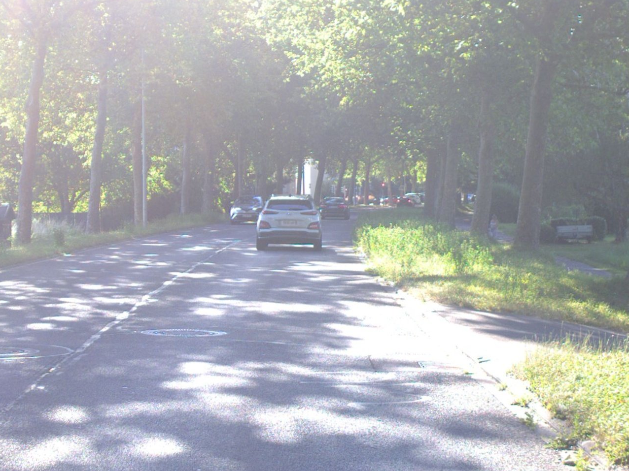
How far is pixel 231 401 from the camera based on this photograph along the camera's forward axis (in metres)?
12.7

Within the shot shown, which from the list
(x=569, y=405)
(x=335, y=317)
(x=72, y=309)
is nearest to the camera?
(x=569, y=405)

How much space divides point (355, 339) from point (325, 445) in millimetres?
7647

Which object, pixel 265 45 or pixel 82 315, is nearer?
pixel 82 315

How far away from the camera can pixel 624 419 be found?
1064cm

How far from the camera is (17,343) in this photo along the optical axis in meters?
17.3

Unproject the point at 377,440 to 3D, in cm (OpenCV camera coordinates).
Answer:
(40, 129, 1072)

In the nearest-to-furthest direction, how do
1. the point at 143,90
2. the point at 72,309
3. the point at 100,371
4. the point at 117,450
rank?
the point at 117,450 → the point at 100,371 → the point at 72,309 → the point at 143,90

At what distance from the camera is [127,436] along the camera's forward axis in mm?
10699

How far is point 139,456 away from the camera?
990 cm

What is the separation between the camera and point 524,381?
1376 cm

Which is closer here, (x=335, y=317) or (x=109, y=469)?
(x=109, y=469)

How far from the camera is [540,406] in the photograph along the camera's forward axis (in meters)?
12.4

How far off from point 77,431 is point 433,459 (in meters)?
2.40

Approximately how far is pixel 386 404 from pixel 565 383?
1.42 meters

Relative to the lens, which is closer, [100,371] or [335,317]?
[100,371]

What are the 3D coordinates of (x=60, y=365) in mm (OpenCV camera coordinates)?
(-2289, 1166, 15183)

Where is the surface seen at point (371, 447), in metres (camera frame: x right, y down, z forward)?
(0.35, 1.30, 10.42)

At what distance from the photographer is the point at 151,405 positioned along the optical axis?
12251 millimetres

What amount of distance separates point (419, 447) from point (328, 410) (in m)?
1.80

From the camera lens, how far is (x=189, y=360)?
15.8 m

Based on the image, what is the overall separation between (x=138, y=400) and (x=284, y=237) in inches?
1309

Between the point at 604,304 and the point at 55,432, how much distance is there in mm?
14678
